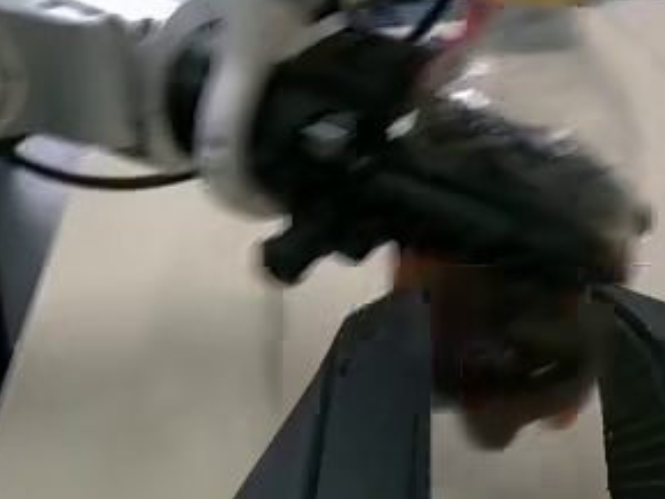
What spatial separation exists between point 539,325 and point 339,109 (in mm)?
74

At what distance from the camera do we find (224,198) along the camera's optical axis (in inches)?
9.84

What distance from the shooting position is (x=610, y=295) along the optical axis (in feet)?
0.292

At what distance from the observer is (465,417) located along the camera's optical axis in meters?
0.243

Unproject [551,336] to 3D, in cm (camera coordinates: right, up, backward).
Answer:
(5.5, -2.2, -22.3)

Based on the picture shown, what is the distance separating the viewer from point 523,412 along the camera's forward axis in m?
0.236

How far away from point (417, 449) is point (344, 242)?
0.177 metres

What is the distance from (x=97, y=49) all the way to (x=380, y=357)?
202mm

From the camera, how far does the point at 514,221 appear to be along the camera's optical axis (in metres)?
0.213

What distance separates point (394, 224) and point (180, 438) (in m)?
0.145

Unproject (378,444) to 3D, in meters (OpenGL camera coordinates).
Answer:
(0.004, -0.014, -0.067)

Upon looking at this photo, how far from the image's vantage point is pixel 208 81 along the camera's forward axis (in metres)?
0.247

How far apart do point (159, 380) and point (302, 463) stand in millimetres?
301

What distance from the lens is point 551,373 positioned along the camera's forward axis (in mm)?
229

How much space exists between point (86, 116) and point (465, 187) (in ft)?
0.384

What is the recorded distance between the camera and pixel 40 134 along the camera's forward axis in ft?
0.917

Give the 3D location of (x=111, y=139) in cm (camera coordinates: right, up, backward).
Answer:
(-6.3, 3.2, -27.1)

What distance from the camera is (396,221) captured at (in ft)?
0.748
